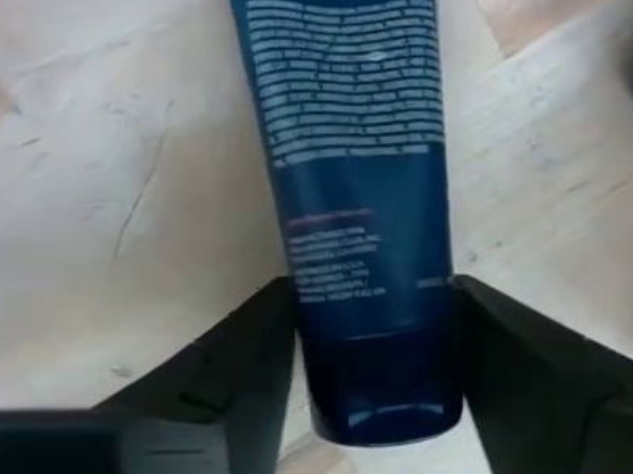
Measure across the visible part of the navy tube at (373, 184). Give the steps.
Actual span ≈ 3.0 cm
Endpoints: (275, 191), (446, 179)
Span in the image = √((446 − 275)² + (191 − 179)²) = 171 px
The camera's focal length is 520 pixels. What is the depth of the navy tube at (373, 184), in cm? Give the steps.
Depth = focal length × actual span ÷ span in the image = 520 × 3.0 ÷ 171 = 9.1 cm
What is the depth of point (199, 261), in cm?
10.6
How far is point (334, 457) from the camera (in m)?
0.115
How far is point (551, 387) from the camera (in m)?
0.067
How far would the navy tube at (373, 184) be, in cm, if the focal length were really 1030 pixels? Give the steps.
Depth = focal length × actual span ÷ span in the image = 1030 × 3.0 ÷ 171 = 18.1 cm
